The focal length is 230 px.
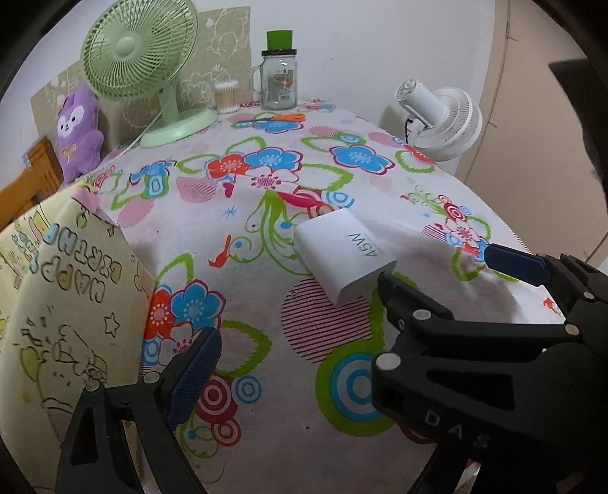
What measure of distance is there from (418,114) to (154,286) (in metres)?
0.74

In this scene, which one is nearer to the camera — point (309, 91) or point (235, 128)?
point (235, 128)

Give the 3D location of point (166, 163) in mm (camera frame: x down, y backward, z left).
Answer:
(-147, -270, 201)

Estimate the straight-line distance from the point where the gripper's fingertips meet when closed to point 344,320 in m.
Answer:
0.03

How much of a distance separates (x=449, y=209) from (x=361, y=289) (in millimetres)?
159

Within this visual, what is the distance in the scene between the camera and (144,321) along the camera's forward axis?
12.6 cm

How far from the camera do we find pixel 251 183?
0.738 ft

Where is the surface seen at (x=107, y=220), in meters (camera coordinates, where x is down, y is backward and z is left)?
(-0.025, -0.093, 0.110)

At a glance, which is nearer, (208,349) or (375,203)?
(208,349)

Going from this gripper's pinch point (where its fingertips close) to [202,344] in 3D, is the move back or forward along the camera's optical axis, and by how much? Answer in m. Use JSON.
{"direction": "back", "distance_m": 0.039}

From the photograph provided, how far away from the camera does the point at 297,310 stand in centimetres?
14.4

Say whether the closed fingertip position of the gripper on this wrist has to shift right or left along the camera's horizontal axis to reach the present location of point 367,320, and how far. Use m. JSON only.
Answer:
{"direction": "right", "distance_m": 0.038}

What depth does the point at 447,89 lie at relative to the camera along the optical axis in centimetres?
48.9

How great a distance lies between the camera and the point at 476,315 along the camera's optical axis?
139 mm

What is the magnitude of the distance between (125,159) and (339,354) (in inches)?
18.65

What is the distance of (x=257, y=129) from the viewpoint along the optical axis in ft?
1.08

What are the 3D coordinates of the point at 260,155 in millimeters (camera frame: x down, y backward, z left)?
(-140, -269, 58)

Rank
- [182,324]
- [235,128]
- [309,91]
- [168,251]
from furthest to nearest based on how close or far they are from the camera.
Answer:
[309,91] > [235,128] > [168,251] > [182,324]

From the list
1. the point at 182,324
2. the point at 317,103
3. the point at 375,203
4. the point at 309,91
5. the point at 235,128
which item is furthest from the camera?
the point at 309,91

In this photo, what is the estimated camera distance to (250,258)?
0.17m

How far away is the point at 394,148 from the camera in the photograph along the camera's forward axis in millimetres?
301

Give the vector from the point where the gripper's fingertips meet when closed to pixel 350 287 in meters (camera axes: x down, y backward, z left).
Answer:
(-0.022, -0.001, -0.026)

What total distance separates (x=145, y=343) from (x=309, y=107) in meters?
0.51

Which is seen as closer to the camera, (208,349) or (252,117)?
(208,349)

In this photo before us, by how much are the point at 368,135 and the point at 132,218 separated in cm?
35.0

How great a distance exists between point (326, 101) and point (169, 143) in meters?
0.38

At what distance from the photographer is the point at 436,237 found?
0.605 feet
